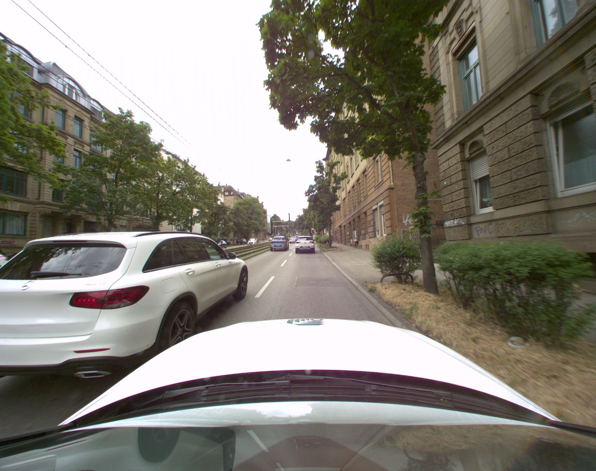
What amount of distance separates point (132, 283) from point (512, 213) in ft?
25.6

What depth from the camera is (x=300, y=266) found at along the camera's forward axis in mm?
11303

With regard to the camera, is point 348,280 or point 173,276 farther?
point 348,280

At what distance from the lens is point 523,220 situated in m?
5.34

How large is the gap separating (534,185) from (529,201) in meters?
0.38

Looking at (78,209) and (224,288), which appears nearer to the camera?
(224,288)

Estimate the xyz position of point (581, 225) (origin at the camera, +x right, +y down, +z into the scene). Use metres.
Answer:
(5.40, -0.16, 4.32)

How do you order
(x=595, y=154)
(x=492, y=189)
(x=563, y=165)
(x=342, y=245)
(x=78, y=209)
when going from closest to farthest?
(x=595, y=154) → (x=563, y=165) → (x=492, y=189) → (x=78, y=209) → (x=342, y=245)

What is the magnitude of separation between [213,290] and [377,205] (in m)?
13.8

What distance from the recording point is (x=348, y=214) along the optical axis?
87.2 feet

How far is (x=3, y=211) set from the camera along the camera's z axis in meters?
17.4

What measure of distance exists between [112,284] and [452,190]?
9.30 meters

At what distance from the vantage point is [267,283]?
728cm

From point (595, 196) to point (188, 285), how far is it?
279 inches

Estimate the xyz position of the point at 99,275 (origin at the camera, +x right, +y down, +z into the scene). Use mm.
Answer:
(-1743, 354, 1914)

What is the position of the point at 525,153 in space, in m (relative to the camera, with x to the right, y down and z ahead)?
(5.23, -1.87, 5.23)

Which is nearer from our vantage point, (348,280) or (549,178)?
(549,178)

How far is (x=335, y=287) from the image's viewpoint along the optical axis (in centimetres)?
670

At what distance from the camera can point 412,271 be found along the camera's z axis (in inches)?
218

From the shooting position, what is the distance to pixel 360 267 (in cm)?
978

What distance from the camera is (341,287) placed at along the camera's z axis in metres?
6.64

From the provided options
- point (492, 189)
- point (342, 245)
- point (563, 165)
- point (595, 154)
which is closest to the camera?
point (595, 154)

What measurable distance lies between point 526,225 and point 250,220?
66.2 metres
